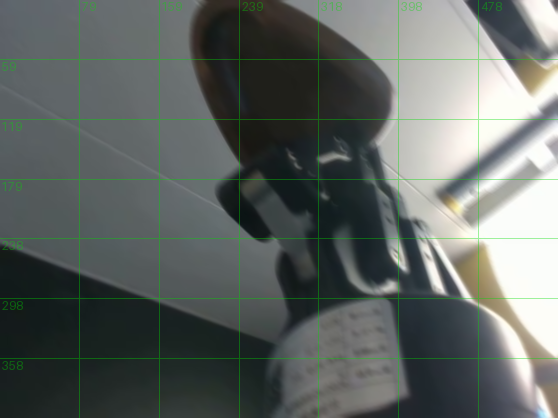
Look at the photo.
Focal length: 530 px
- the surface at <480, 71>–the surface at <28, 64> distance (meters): 1.2
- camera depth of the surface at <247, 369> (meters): 2.0
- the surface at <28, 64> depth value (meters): 1.2
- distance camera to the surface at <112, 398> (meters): 1.5
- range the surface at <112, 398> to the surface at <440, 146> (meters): 1.2
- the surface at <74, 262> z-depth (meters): 1.6
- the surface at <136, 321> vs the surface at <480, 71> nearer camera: surface at <480, 71>
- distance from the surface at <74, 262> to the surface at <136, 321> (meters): 0.3
